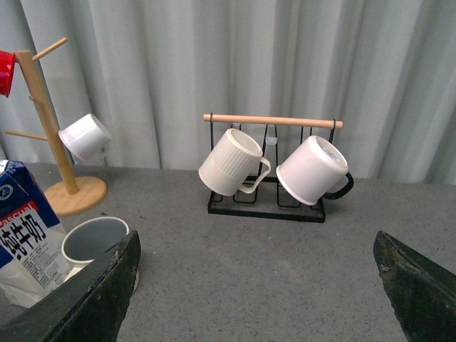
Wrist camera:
Fingertips to the dark handle, what's the distance? Answer: 17.7 inches
